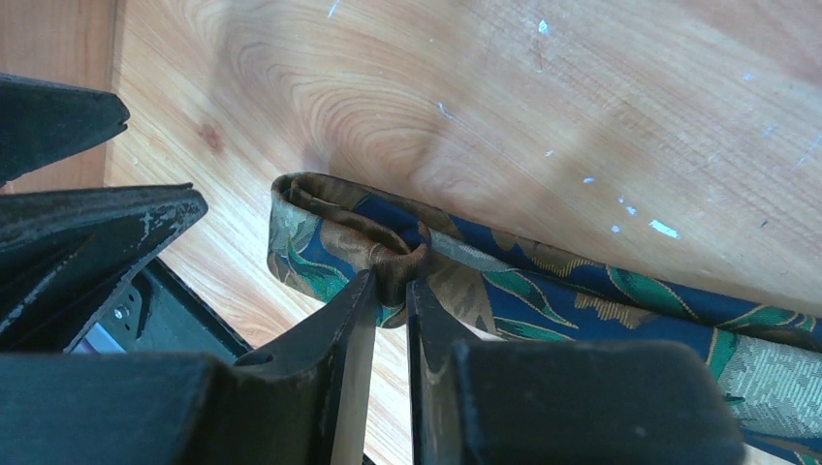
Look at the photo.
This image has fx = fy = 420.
<question>What's the lateral misalignment of the fabric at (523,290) relative to the jaws?
a) left: 4cm
b) right: 4cm</question>
<answer>b</answer>
